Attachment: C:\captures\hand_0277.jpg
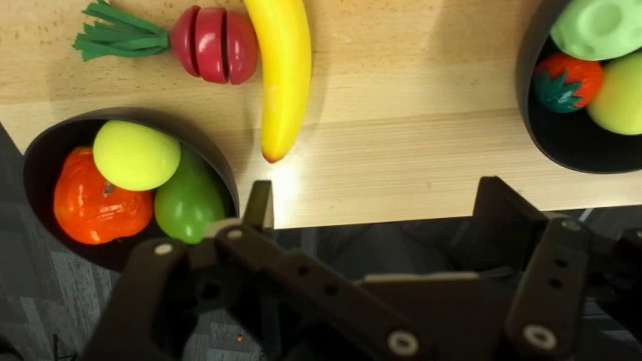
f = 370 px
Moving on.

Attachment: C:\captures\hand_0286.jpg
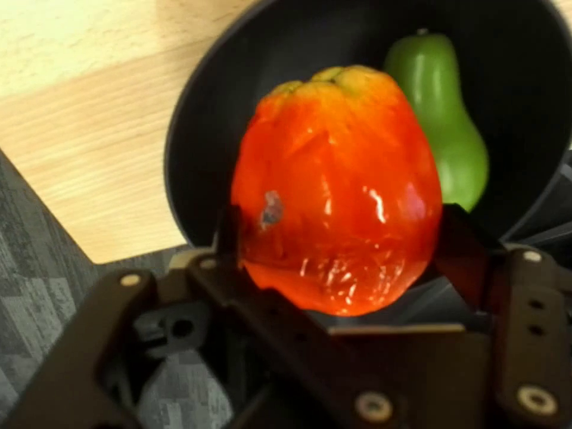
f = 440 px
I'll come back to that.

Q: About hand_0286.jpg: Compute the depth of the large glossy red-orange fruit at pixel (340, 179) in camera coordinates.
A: approx. 0.131 meters
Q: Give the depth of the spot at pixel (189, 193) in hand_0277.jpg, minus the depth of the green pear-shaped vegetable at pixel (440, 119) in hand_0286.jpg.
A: 0.102 meters
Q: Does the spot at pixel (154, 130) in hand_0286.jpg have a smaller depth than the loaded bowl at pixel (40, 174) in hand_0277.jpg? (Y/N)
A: Y
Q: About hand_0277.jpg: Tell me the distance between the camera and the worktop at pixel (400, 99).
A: approx. 0.308 meters
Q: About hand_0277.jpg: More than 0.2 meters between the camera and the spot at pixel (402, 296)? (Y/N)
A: N
